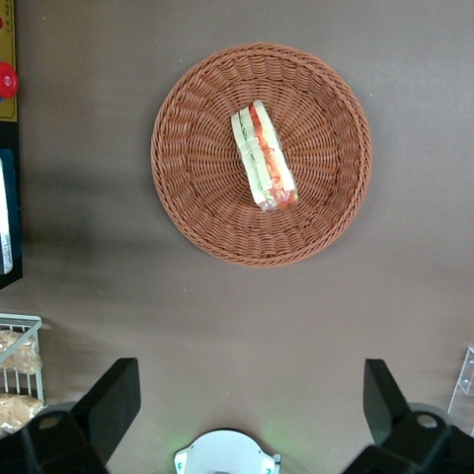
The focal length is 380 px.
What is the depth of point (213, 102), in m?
0.525
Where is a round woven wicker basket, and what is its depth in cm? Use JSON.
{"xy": [201, 163], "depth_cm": 54.8}
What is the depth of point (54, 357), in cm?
64.9
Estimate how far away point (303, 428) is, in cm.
71.0
